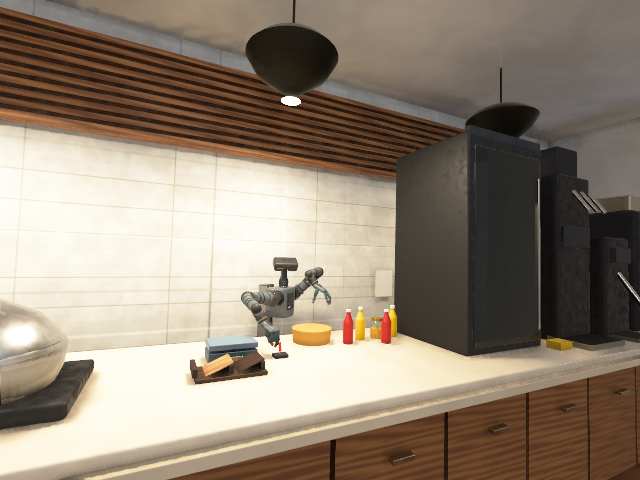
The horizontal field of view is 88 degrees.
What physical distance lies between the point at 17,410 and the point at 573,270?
10.191 feet

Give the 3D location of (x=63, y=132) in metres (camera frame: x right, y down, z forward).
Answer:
(-1.734, -0.727, 2.234)

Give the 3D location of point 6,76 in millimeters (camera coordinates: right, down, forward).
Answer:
(-1889, -985, 1991)

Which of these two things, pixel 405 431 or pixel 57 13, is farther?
pixel 57 13

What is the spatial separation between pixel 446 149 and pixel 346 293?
1598mm

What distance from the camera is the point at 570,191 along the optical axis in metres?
2.401

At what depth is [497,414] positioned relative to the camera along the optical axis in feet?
5.789

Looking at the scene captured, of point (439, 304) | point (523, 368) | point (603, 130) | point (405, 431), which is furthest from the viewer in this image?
point (603, 130)

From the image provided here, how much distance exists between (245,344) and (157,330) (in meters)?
1.099

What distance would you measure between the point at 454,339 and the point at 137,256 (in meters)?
2.227

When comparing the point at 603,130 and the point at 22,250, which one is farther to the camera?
the point at 603,130

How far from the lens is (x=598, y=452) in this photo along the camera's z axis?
2171 mm

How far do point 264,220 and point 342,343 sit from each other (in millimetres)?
1244

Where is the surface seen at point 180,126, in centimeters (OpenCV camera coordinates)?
(-103.2, -84.0, 244.5)

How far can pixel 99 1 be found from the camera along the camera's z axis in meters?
2.211

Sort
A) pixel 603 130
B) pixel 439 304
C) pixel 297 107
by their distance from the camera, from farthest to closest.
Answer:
pixel 603 130
pixel 297 107
pixel 439 304

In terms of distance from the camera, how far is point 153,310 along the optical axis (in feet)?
7.989

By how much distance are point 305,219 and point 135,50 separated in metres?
1.762

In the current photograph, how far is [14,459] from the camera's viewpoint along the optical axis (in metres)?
0.879

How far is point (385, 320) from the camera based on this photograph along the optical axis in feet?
7.099

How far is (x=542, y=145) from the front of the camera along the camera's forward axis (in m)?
4.543

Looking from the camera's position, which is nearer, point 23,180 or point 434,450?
point 434,450

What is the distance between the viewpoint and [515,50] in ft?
8.541
